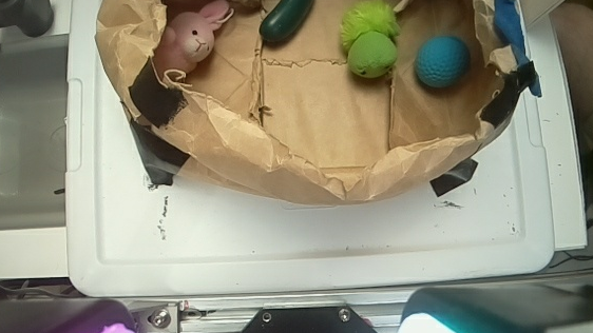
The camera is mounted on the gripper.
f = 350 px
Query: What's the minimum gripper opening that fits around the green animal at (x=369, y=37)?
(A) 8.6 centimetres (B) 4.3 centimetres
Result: B
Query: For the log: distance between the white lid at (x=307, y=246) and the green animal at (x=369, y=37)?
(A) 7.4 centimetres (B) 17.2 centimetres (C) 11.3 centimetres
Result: B
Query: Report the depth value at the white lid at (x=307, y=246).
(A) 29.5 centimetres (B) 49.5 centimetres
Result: A
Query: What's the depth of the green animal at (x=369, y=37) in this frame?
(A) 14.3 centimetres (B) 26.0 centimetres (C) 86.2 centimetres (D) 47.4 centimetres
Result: B
